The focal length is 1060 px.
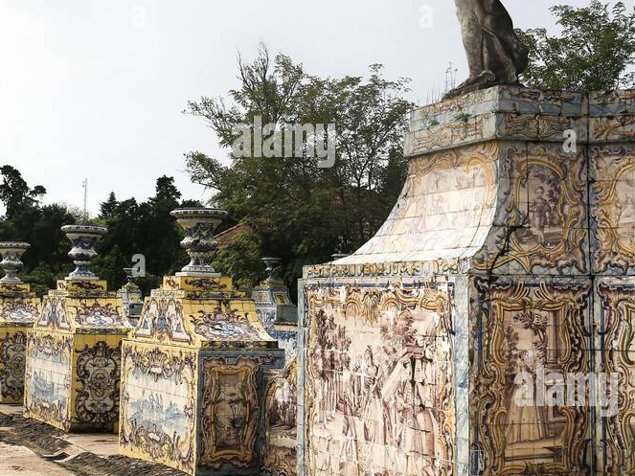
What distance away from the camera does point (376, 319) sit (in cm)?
648

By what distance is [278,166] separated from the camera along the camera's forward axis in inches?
1243

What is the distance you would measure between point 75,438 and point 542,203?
7.30 m

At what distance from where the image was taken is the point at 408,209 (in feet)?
23.0

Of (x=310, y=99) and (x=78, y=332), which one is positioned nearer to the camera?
(x=78, y=332)

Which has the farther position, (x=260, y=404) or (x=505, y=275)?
(x=260, y=404)

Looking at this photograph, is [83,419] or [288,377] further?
[83,419]

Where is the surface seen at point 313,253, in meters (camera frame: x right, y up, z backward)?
(-0.11, -0.41, -28.78)

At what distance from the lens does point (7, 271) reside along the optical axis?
16.1 m

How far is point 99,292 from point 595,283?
8048 mm

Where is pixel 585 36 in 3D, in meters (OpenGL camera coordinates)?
(7.54, 5.66, -29.71)

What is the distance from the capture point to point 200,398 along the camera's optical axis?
29.7ft

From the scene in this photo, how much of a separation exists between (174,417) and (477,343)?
4.47 meters

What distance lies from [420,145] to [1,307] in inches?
400

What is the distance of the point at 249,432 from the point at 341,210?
20.2 meters

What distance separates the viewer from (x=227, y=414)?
914 centimetres

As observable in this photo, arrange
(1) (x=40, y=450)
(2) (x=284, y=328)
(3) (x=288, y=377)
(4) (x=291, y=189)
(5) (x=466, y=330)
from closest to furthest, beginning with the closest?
(5) (x=466, y=330) → (3) (x=288, y=377) → (1) (x=40, y=450) → (2) (x=284, y=328) → (4) (x=291, y=189)

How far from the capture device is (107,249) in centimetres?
4761

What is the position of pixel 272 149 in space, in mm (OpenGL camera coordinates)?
(-1369, 2679, -31942)

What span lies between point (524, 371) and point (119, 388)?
7.08 metres

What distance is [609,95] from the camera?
20.1 feet

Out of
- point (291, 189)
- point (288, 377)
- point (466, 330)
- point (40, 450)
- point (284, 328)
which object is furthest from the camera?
point (291, 189)

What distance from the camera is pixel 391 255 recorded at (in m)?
6.71
